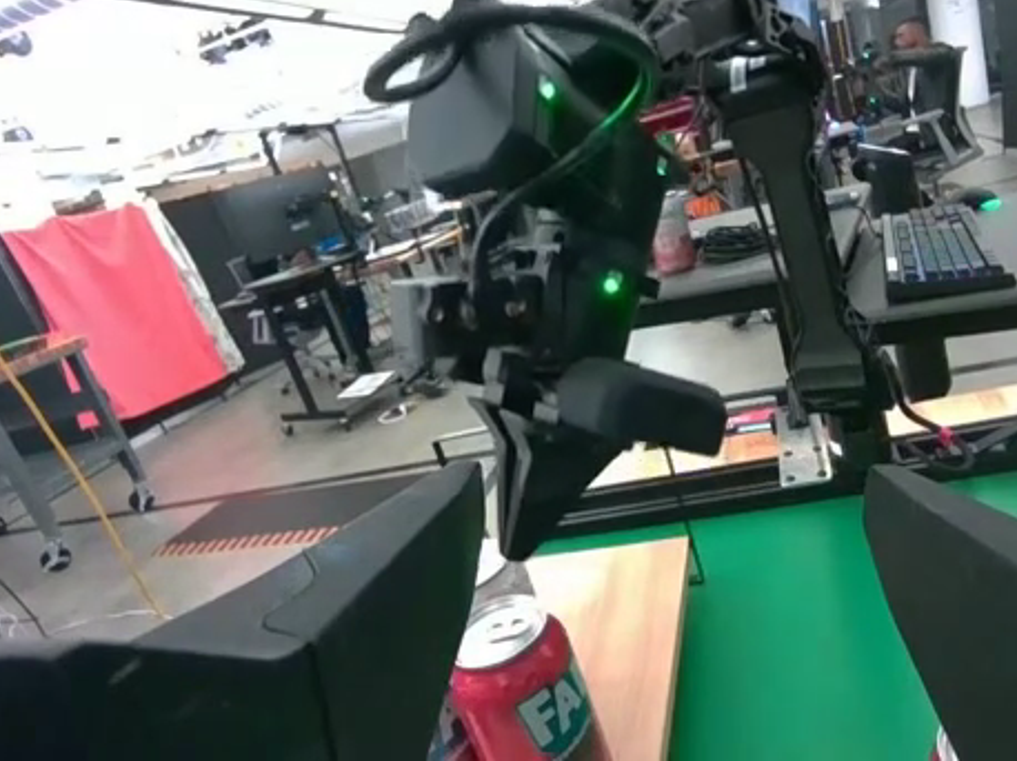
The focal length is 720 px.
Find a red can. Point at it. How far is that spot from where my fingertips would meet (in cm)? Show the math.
Where the fingertips would meet: at (676, 493), depth ≈ 11.0 cm
Red can: at (518, 682), depth ≈ 34.2 cm
Ahead = object depth - fingertip depth = 34.2 - 11.0 = 23.2 cm
Right of the fingertips ≈ -5.4 cm
Down from the fingertips ≈ 13.1 cm
Distance = √(ahead² + right² + down²) = √(23.2² + (-5.4)² + 13.1²) = 27.2 cm
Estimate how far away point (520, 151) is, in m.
0.260
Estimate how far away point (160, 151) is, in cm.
510.4
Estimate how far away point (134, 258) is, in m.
5.113
